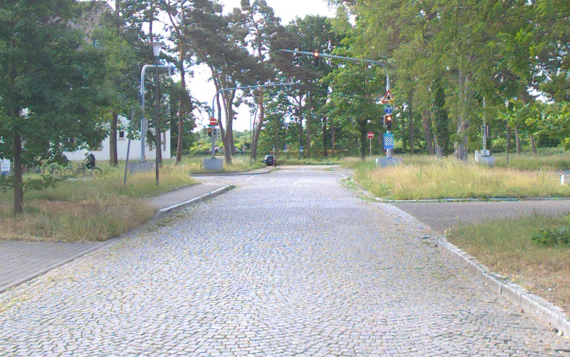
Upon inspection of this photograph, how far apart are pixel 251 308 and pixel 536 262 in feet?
12.6

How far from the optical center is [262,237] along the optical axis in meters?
13.8

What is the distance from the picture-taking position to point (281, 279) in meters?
9.06

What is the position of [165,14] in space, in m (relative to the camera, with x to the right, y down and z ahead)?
(-9.30, -12.09, 57.80)

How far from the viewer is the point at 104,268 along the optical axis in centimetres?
1074

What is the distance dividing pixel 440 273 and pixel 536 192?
51.4 ft

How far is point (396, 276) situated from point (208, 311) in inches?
117

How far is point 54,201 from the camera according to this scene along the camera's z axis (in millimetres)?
19587

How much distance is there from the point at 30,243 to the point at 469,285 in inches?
339

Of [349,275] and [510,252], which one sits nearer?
[349,275]

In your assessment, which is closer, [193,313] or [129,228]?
[193,313]

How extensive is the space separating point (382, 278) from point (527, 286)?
182 centimetres

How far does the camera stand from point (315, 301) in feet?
25.4

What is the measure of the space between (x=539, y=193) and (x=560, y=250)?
15152mm

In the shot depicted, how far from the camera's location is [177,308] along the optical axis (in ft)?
24.8

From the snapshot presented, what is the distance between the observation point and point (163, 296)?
8.28 meters

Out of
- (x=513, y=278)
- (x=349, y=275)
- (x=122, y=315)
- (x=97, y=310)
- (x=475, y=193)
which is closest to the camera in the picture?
(x=122, y=315)

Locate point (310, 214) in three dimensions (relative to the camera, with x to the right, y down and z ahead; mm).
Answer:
(628, 846, 18437)

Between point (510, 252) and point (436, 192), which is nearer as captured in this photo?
point (510, 252)

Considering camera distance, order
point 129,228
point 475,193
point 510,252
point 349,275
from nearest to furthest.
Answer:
point 349,275
point 510,252
point 129,228
point 475,193

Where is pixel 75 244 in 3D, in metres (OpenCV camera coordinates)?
(-3.88, 1.17, 14.05)

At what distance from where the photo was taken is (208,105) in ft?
211

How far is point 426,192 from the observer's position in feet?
79.8
